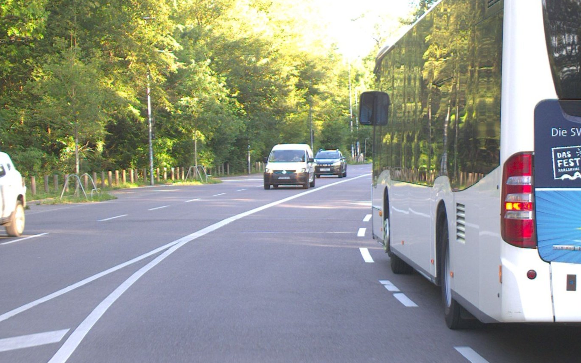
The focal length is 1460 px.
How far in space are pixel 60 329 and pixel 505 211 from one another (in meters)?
5.06

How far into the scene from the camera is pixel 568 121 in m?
8.20

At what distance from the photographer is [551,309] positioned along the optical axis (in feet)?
27.1

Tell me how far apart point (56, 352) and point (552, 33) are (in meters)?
5.02

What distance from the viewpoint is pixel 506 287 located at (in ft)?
31.0

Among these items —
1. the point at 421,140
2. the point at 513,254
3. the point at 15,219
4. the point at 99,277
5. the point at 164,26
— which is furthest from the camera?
the point at 164,26

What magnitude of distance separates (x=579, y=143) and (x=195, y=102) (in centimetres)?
6474

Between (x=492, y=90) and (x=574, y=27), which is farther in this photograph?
(x=492, y=90)

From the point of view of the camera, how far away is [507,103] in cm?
962

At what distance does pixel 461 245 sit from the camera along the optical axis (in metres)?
12.0

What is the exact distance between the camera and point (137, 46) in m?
63.9

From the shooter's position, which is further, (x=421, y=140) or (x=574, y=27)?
(x=421, y=140)

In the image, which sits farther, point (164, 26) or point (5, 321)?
point (164, 26)

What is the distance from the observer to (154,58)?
2651 inches

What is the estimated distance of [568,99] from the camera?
8207mm

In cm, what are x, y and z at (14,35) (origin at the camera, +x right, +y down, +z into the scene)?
(-1329, -701, 7030)

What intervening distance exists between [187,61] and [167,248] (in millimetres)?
46319

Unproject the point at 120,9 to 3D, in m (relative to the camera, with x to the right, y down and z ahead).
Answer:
(-7.97, -8.04, 68.55)

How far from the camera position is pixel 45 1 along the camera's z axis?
5941cm

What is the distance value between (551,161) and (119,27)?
56258 millimetres

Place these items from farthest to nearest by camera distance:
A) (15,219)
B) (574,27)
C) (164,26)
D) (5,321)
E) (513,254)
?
1. (164,26)
2. (15,219)
3. (5,321)
4. (513,254)
5. (574,27)

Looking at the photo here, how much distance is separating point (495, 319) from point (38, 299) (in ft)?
22.8

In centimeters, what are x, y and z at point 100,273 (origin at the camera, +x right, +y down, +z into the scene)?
(-245, 117, 1880)
